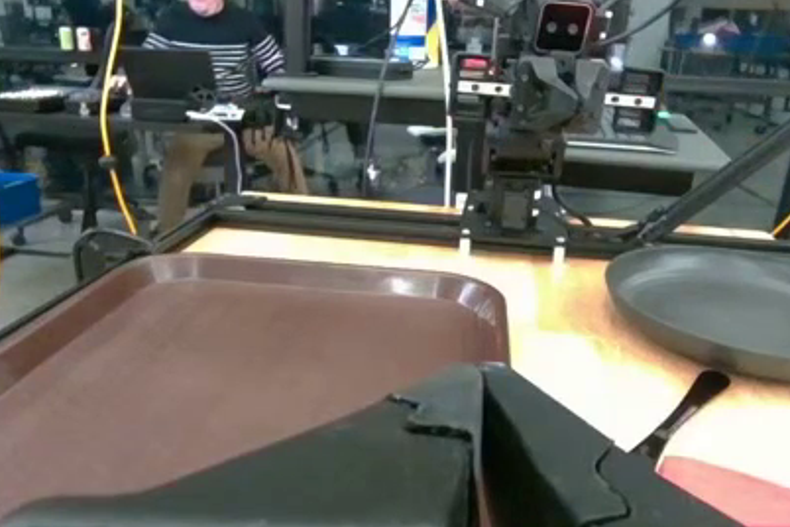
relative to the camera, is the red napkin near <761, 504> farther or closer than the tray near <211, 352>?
closer
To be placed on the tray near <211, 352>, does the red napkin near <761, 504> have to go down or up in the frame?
up
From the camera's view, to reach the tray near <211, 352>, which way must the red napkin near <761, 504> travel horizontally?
left
